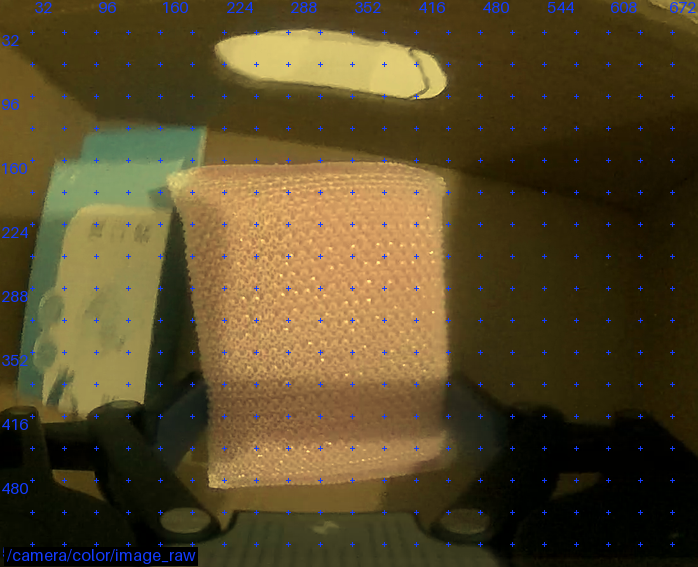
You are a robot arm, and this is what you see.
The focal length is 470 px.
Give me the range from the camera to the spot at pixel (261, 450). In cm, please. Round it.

13cm

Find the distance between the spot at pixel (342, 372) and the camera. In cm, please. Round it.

13cm

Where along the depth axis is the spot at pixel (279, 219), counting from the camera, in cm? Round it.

13cm

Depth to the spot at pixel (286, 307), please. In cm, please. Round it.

13cm

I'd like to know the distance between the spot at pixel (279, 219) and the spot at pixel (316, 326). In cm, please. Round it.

3cm

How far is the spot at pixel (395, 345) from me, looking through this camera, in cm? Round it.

14cm

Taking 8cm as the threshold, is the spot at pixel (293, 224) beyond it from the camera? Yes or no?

yes

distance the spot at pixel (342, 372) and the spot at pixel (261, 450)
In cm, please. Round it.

3cm

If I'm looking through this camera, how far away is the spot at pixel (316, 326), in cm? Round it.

13cm

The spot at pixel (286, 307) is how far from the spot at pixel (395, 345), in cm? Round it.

3cm

